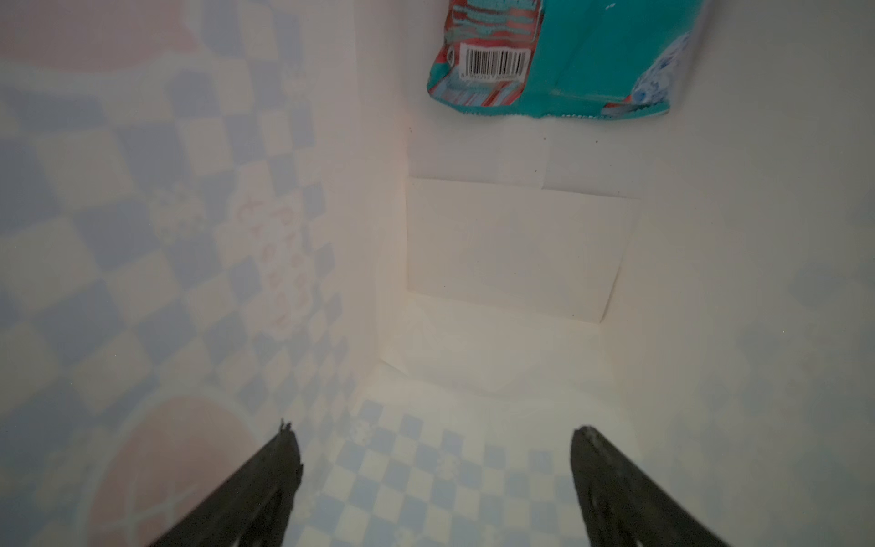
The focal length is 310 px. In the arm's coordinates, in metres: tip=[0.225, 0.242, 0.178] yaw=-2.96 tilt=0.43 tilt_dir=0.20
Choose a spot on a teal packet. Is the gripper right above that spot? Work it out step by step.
Teal packet: pixel (533, 58)
Going straight down, the gripper lands at: (524, 246)
Gap right in the picture ≈ -0.006 m (as if seen from straight overhead; perspective puts the point's pixel right of the landing spot)
Gap up in the picture ≈ 0.108 m
Picture right, in the arm's axes = (cos(yaw), sin(yaw)) = (cos(-2.96), sin(-2.96)) = (-0.984, -0.181)
Picture up, in the arm's axes = (-sin(yaw), cos(yaw)) = (0.181, -0.984)
Move = gap right · picture right + gap up · picture up = -0.006 · (-0.984, -0.181) + 0.108 · (0.181, -0.984) = (0.025, -0.105) m
New position = tip + move = (0.225, 0.242) + (0.025, -0.105) = (0.250, 0.137) m
Distance to move = √(0.025² + (-0.105)²) = 0.108 m
Lined up (within 0.02 m)? 0.108 ≥ 0.02, so no
